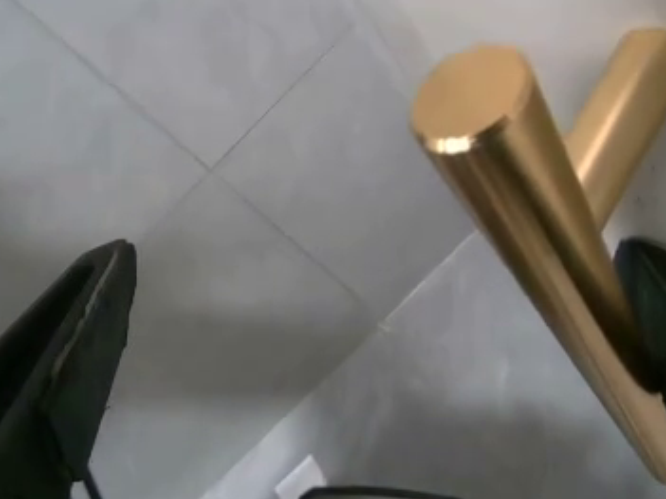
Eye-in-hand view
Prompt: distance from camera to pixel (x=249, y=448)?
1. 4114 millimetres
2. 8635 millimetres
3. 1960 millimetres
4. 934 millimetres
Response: 4

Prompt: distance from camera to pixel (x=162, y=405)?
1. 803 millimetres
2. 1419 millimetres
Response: 1

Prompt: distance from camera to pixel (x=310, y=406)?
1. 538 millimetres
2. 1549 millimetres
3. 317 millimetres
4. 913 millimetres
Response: 4

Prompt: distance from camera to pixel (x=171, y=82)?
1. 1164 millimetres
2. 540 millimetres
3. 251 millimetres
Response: 2

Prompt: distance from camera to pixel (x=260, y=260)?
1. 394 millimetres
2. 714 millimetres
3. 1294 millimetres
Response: 2

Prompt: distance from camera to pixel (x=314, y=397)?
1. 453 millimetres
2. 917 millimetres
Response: 2

